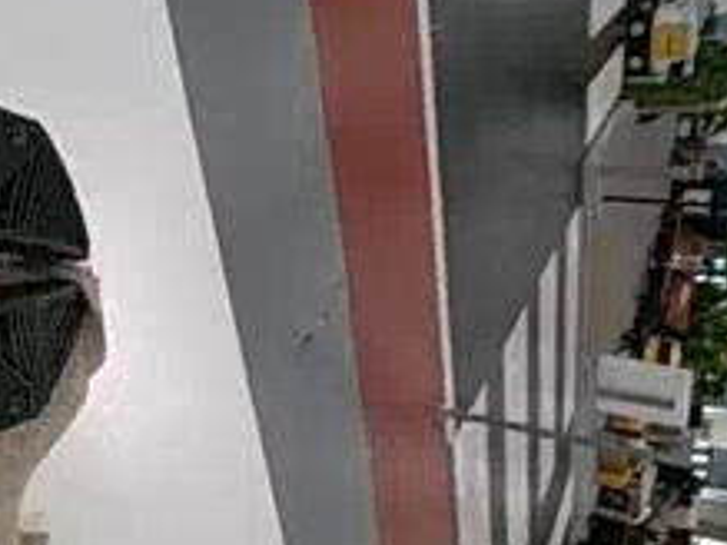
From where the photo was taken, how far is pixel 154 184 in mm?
485

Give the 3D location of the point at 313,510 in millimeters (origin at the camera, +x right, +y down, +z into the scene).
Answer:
(-176, 827, 2499)

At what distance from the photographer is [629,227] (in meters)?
9.423

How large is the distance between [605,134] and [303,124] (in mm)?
5812

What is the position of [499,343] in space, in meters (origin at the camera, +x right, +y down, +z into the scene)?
(0.850, 0.450, 4.582)

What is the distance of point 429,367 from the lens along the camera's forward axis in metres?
3.434

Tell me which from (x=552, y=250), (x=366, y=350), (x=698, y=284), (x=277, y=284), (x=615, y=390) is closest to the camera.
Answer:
(x=277, y=284)

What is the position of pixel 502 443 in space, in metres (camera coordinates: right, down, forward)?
(0.929, 1.149, 4.883)

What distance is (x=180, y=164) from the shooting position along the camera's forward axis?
0.504 meters

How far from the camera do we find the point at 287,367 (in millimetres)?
2238

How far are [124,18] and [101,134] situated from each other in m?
0.075

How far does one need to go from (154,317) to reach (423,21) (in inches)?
105.65

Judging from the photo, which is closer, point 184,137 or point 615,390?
point 184,137

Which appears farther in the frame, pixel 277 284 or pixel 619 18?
pixel 619 18

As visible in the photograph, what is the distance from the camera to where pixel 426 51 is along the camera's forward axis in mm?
2989

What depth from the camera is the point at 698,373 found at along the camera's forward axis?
1013.8 centimetres

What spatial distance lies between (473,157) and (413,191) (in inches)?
30.74

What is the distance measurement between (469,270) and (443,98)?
1.006 m

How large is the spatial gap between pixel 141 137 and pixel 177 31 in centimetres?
127.9

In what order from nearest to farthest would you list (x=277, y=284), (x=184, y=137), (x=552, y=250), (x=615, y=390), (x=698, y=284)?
(x=184, y=137)
(x=277, y=284)
(x=552, y=250)
(x=615, y=390)
(x=698, y=284)

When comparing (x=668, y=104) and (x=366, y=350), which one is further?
(x=668, y=104)

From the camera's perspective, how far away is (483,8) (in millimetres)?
3622

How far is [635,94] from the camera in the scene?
8.177 m
